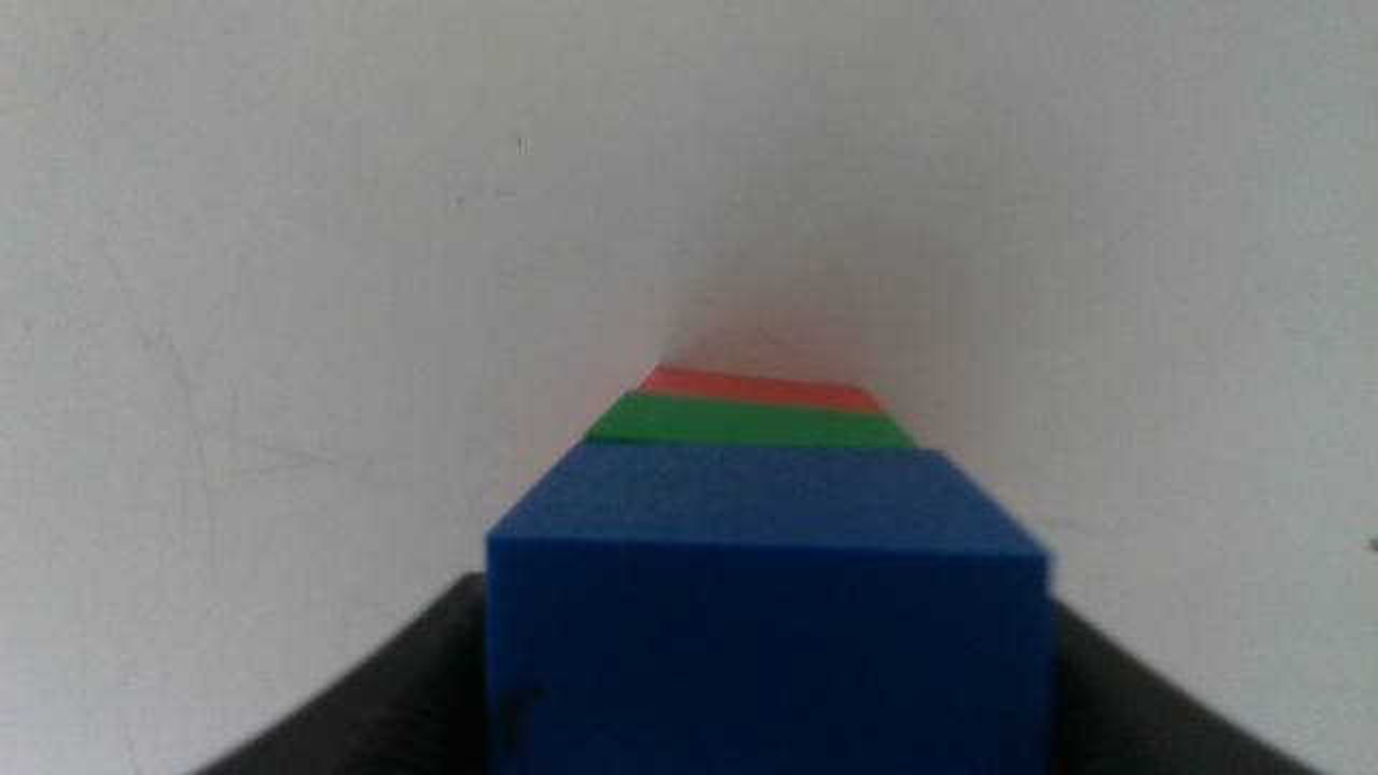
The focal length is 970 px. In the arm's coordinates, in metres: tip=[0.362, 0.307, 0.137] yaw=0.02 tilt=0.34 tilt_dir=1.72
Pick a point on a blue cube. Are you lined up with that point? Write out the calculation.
Blue cube: at (771, 603)
Going straight down, the gripper lands at: (734, 654)
Gap right in the picture ≈ 0.003 m
Gap up in the picture ≈ 0.013 m
Picture right, in the arm's axes = (cos(yaw), sin(yaw)) = (cos(0.02), sin(0.02)) = (1.000, 0.020)
Picture up, in the arm's axes = (-sin(yaw), cos(yaw)) = (-0.020, 1.000)
Move = gap right · picture right + gap up · picture up = 0.003 · (1.000, 0.020) + 0.013 · (-0.020, 1.000) = (0.003, 0.013) m
Goal = tip + move = (0.362, 0.307) + (0.003, 0.013) = (0.365, 0.320) m
Distance to move = √(0.003² + 0.013²) = 0.013 m
Lined up (within 0.02 m)? 0.013 < 0.02, so yes
